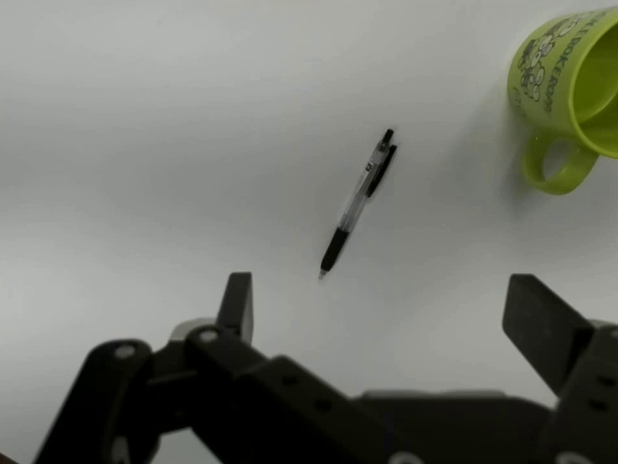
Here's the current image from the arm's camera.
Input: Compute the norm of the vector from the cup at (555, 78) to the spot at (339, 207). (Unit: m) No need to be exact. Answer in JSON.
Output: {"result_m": 0.18}
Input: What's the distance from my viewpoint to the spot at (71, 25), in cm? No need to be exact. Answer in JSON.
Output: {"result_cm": 34}
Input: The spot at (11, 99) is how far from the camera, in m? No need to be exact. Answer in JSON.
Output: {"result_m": 0.36}
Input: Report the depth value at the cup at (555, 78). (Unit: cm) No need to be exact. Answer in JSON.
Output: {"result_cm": 27}
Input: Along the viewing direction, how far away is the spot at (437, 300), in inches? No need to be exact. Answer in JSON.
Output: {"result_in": 17}
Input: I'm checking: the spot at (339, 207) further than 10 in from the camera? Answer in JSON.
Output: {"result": true}
